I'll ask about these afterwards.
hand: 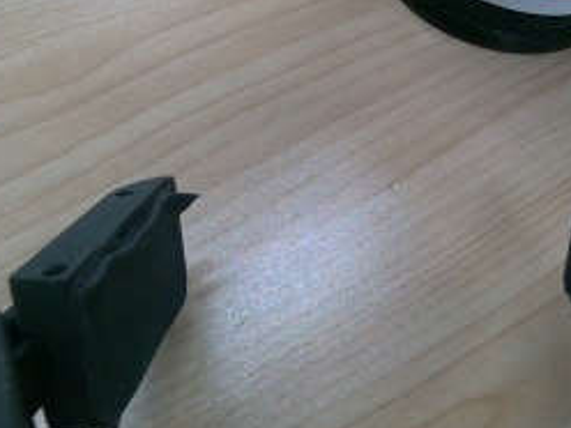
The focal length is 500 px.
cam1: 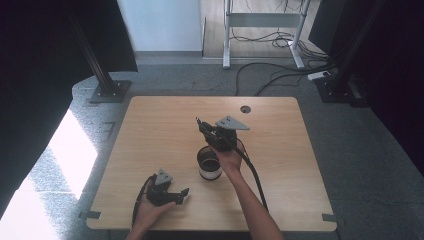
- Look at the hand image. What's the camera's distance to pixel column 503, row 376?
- Around 0.104 m.
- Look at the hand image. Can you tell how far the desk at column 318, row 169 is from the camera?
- Around 0.128 m.
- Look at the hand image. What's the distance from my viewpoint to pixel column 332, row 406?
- Around 0.102 m.
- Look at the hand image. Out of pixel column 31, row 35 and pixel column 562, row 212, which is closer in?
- Pixel column 562, row 212.
